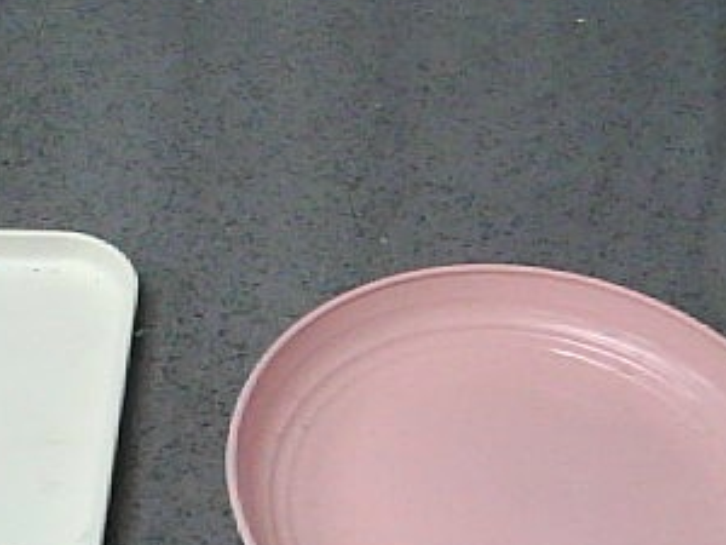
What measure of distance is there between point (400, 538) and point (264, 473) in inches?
1.95

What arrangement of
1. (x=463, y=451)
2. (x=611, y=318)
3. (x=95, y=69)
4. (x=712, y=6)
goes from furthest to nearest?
(x=712, y=6), (x=95, y=69), (x=611, y=318), (x=463, y=451)

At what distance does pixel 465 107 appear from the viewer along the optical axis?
2.017 feet

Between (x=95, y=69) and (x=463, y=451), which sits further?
(x=95, y=69)

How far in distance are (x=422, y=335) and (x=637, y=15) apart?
1.089 ft

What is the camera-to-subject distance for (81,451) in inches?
16.15

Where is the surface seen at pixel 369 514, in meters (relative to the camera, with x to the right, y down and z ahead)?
(0.002, 0.080, 0.394)

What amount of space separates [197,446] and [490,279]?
131mm

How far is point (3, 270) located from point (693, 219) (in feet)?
0.99

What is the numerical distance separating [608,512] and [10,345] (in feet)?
0.74

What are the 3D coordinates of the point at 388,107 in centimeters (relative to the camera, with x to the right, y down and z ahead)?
(1.3, -8.2, 61.0)

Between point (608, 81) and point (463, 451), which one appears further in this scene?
point (608, 81)

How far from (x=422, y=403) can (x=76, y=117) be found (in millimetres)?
253

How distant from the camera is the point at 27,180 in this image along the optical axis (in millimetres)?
542

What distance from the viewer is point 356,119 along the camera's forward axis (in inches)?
23.57

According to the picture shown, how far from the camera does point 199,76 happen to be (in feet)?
2.04

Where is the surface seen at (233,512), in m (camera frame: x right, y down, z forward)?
(-0.040, 0.074, 0.364)

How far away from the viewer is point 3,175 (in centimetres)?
54.4

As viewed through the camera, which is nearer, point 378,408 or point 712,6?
point 378,408

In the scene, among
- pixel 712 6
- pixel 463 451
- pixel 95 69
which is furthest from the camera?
pixel 712 6

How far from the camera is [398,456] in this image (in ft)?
1.36

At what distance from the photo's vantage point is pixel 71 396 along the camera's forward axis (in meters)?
0.43

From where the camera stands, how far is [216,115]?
595 millimetres
